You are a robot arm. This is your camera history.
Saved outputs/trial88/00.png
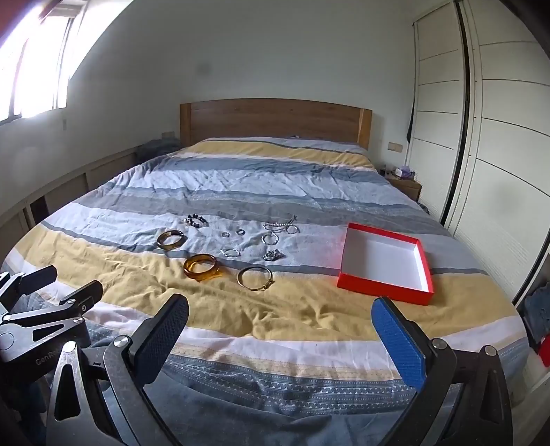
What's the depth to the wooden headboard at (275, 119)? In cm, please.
182.2
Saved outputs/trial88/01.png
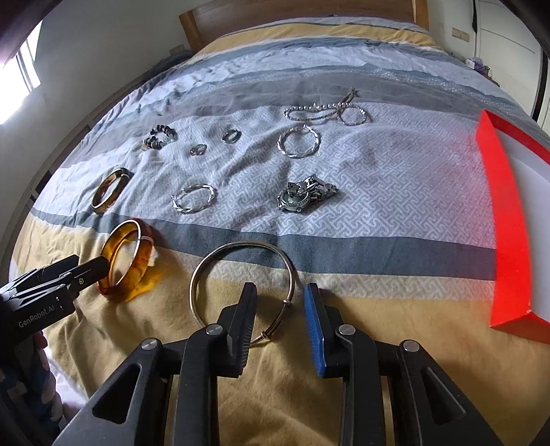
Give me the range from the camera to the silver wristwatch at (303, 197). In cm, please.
15.1
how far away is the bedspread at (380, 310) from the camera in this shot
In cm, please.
9.6
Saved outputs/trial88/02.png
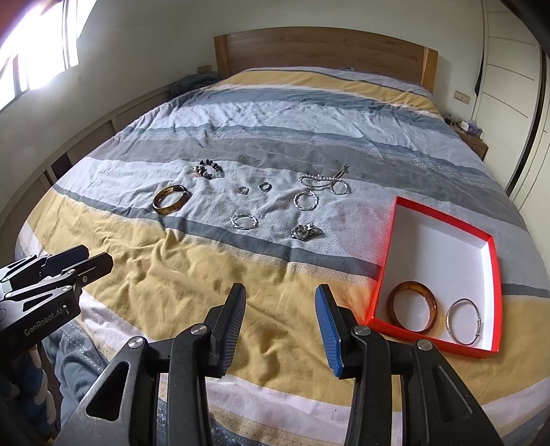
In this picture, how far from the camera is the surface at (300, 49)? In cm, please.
129.0
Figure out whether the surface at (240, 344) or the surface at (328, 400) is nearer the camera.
surface at (328, 400)
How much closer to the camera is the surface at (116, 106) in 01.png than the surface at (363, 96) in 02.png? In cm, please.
29.9
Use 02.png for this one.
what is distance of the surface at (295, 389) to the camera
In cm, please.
16.6
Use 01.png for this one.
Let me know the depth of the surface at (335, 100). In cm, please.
23.2
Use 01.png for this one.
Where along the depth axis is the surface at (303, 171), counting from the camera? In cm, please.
16.8
